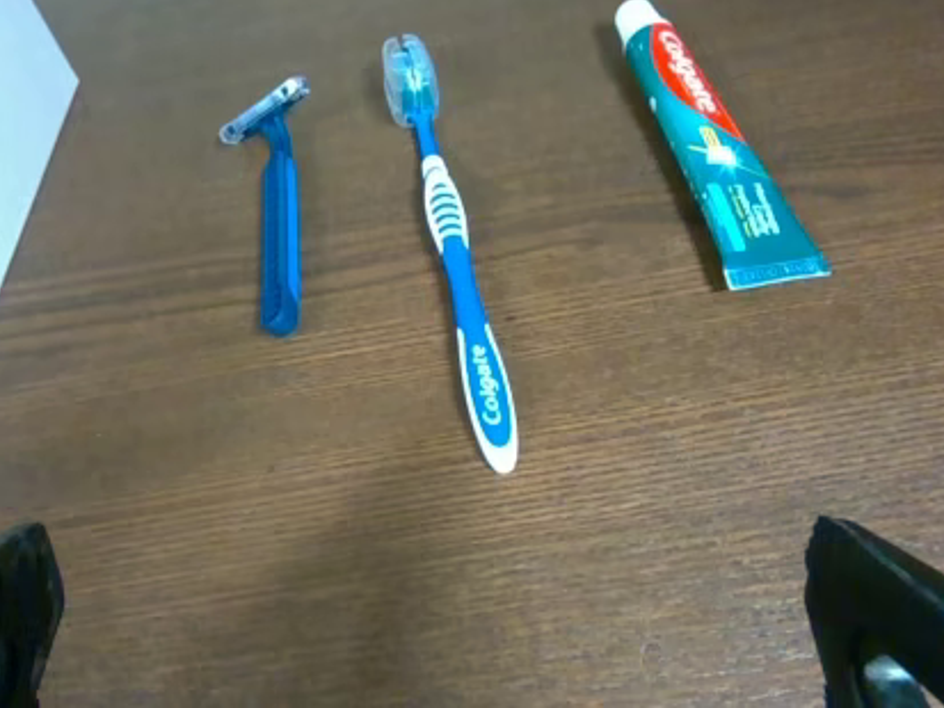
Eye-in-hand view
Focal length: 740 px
Which side of the frame, right or left, would you cut away to lose the handle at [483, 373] while keeping the toothpaste tube?
Answer:
Left.
To start with the rightmost of the two items in the image, which should the arm pick up, the handle or the toothpaste tube?
Answer:
The toothpaste tube.
